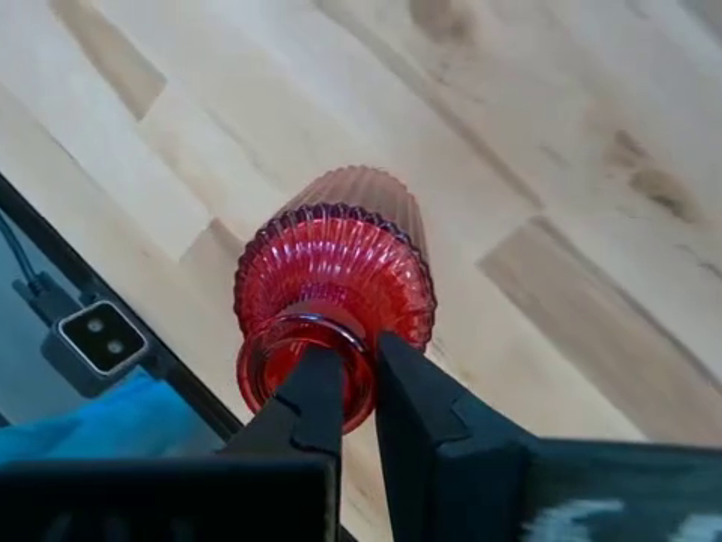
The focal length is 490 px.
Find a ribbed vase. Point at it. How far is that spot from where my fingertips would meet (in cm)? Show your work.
Where the fingertips would meet: pixel (356, 353), depth ≈ 10.9 cm
Ribbed vase: pixel (336, 286), depth ≈ 11.6 cm
Forward = object depth - fingertip depth = 11.6 - 10.9 = 0.7 cm
Right of the fingertips ≈ -0.4 cm
Down from the fingertips ≈ -1.5 cm
Straight-line distance = √(forward² + right² + down²) = √(0.7² + (-0.4)² + (-1.5)²) = 1.7 cm
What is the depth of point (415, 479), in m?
0.068
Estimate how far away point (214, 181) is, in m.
0.284
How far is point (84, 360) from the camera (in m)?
0.284
